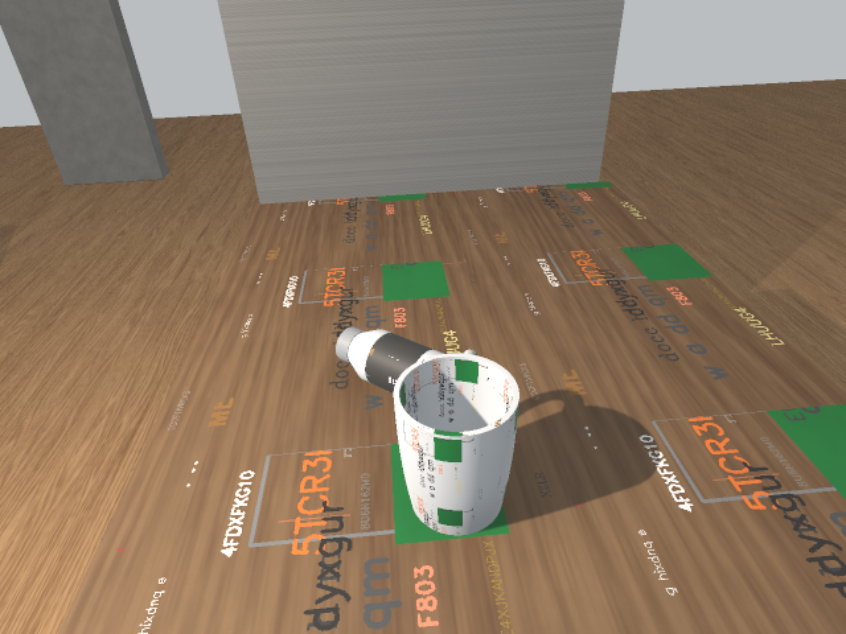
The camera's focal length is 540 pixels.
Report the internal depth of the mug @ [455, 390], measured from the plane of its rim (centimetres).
8.7
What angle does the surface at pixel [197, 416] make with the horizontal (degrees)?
0
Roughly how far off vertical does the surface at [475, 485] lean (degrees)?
3
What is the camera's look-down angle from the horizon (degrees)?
33
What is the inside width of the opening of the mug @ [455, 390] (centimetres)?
6.4
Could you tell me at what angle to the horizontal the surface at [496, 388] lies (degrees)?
89
